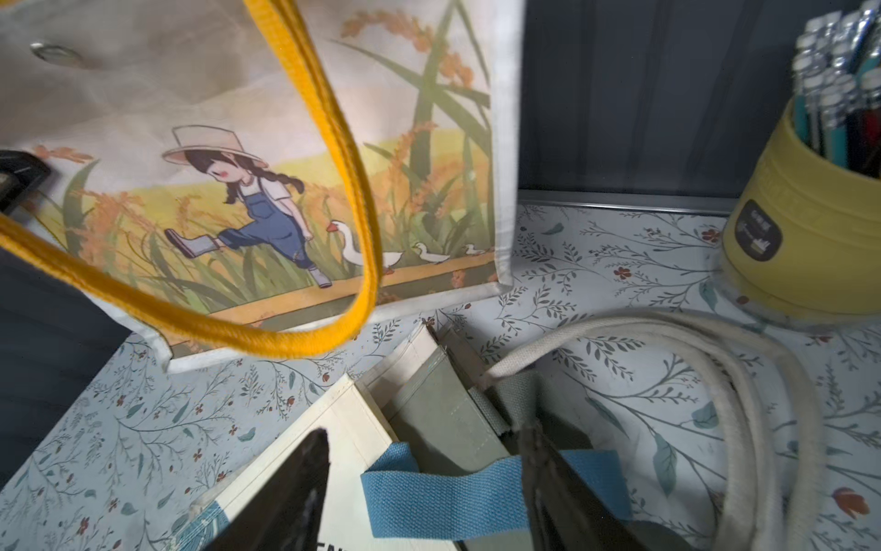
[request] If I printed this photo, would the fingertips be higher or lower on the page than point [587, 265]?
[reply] lower
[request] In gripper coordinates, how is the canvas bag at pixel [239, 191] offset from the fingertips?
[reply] 117mm to the left, then 44mm up, then 126mm forward
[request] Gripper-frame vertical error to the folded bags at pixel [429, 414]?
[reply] 142mm down
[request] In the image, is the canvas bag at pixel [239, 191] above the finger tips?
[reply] yes
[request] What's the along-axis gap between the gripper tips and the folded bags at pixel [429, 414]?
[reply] 129mm
